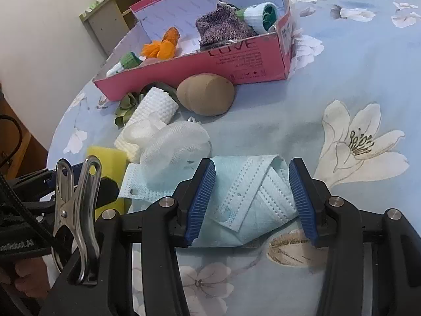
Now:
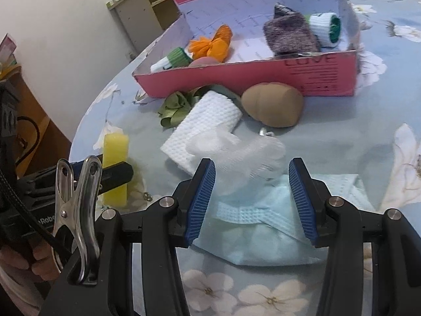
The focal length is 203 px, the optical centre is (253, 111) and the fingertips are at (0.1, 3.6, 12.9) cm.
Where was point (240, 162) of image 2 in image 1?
[164, 146]
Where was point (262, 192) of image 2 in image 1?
[183, 174]
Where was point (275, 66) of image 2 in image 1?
[202, 58]
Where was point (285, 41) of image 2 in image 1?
[209, 33]
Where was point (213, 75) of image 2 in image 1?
[152, 73]
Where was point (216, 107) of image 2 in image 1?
[154, 101]
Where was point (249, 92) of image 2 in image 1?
[181, 85]
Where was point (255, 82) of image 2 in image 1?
[187, 76]
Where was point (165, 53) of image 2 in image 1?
[121, 58]
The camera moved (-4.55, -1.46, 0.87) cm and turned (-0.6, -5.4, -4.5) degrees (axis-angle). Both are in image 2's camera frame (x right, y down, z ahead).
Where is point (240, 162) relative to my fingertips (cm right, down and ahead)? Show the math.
In image 1: (164, 146)
Lens distortion: too large to triangulate
Estimated depth ~ 12.6 cm
Right of the camera = (x - centre x) * depth / focal length = (240 - 253) * 12.6 / 203 = -0.8 cm
Down from the camera = (y - centre y) * depth / focal length = (162 - 111) * 12.6 / 203 = 3.2 cm
From the fingertips = (right, down, depth) - fingertips = (-0.8, 3.2, 12.6) - (0.1, 3.6, 12.9) = (-0.9, -0.4, -0.3) cm
Between the fingers? yes
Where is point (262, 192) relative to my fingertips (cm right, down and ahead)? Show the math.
In image 1: (183, 174)
Lens distortion: too large to triangulate
Estimated depth ~ 12.1 cm
Right of the camera ~ 0.6 cm
Down from the camera ~ 5.1 cm
From the fingertips = (right, down, depth) - fingertips = (0.6, 5.1, 12.1) - (0.1, 3.6, 12.9) = (0.5, 1.5, -0.8) cm
Between the fingers? maybe
